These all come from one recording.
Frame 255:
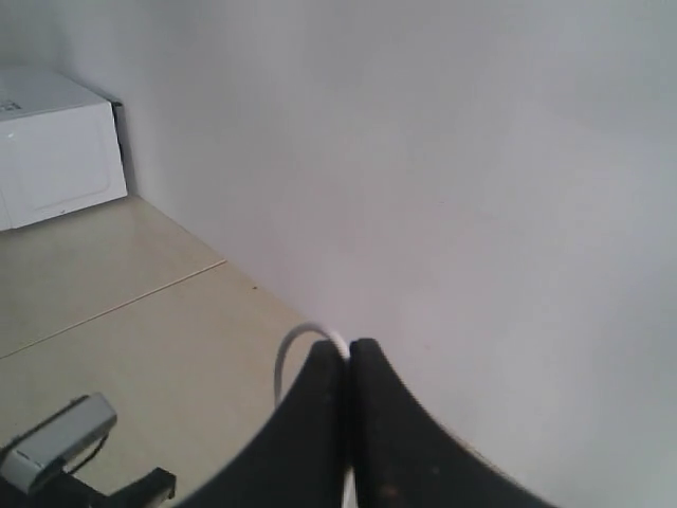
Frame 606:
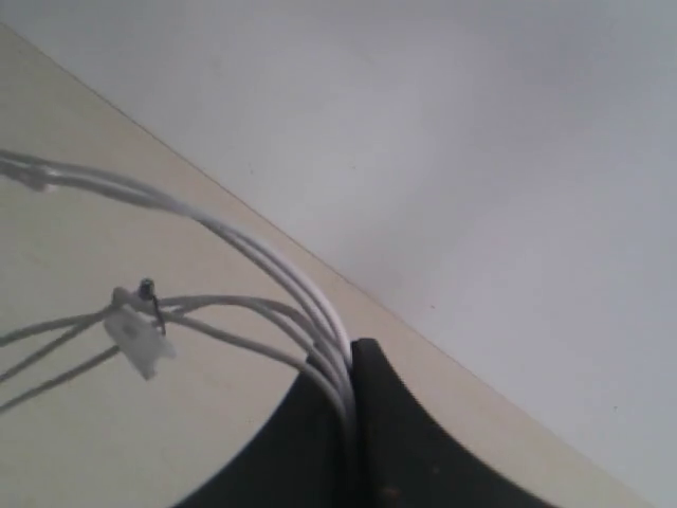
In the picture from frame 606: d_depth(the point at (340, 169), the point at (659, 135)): 4.7 inches.
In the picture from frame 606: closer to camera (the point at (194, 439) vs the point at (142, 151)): The point at (194, 439).
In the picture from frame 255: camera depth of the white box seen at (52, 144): 45.7 inches.
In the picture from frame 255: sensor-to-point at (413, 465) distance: 2.7 inches.
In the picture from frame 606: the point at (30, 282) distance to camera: 16.6 inches.
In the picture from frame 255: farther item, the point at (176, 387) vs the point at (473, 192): The point at (176, 387).
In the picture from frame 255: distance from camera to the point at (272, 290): 40.6 inches.
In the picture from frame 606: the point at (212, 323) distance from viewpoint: 19.2 inches.
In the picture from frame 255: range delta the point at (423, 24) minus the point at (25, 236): -23.3 inches.
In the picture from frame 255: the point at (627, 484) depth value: 23.3 inches.
